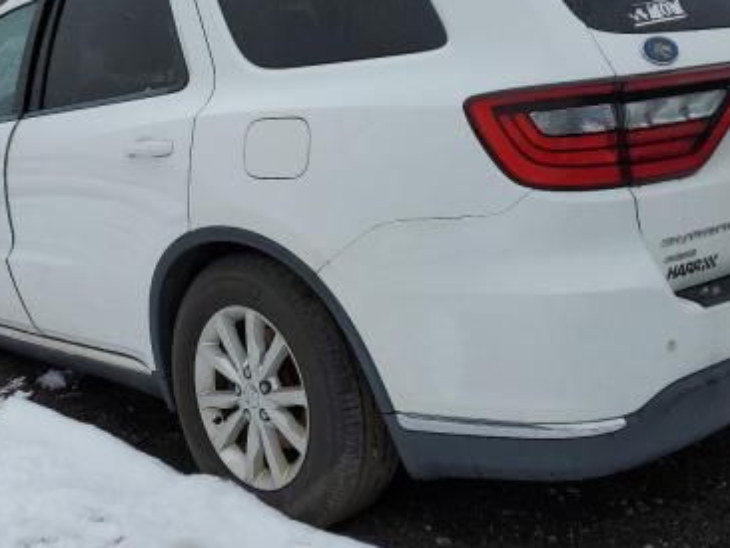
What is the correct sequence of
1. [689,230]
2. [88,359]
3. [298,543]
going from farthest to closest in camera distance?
[88,359]
[298,543]
[689,230]

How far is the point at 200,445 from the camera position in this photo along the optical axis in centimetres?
290

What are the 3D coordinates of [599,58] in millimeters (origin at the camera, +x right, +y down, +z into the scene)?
(519, -477, 1961)

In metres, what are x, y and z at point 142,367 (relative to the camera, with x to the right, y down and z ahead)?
(-0.75, 0.31, 3.06)

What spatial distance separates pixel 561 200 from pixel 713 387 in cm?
60

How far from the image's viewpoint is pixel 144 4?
9.74 feet

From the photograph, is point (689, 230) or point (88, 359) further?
point (88, 359)

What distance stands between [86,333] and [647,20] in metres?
2.19

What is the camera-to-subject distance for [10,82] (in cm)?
359

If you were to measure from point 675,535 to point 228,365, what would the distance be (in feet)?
4.48

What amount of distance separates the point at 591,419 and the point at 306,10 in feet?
4.32

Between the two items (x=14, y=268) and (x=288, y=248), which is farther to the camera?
(x=14, y=268)

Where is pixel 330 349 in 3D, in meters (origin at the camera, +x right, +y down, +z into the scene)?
(-0.09, 0.20, 2.39)

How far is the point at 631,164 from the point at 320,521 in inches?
51.8

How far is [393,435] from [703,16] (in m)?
1.30

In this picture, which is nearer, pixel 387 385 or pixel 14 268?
pixel 387 385

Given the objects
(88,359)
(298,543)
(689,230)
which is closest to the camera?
(689,230)

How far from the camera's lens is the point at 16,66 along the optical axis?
3569 mm

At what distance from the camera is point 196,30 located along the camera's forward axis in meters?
2.73

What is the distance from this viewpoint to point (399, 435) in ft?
7.62

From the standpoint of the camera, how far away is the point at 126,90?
118 inches

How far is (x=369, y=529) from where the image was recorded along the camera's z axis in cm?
270

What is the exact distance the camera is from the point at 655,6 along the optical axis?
212cm
